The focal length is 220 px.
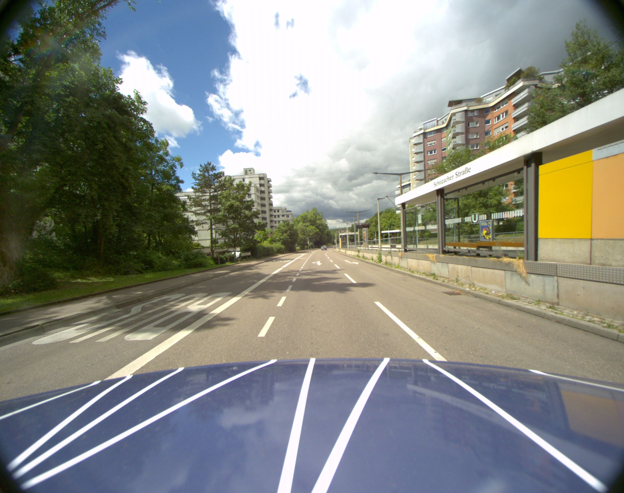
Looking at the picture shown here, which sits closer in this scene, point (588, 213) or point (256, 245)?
point (588, 213)

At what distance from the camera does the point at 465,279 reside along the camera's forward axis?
7094mm

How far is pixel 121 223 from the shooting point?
1617 cm

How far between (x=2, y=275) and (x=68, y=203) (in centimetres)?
319

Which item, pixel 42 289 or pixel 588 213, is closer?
pixel 588 213

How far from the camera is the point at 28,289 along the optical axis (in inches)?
300

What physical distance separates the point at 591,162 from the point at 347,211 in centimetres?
5204

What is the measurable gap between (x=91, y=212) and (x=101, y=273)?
540 centimetres

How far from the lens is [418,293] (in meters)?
7.29

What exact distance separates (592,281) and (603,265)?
317 mm

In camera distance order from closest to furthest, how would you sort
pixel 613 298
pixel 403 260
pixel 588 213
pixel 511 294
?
pixel 613 298 → pixel 588 213 → pixel 511 294 → pixel 403 260

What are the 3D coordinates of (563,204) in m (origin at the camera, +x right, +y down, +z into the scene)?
(4.86, -0.87, 4.26)

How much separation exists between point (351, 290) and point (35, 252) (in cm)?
1734

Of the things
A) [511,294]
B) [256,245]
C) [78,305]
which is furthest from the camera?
[256,245]

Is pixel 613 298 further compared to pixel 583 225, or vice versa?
pixel 583 225

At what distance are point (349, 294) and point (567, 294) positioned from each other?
16.1 feet

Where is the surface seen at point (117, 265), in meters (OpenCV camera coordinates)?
(-12.44, 1.04, 13.94)

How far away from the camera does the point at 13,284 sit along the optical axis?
7.53 meters

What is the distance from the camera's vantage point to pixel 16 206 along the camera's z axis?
7.41m

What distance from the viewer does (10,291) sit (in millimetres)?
7485

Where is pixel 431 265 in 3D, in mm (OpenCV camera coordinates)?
(4975, 708, 9188)

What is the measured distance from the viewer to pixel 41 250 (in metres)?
13.4

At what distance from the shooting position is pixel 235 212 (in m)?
23.3
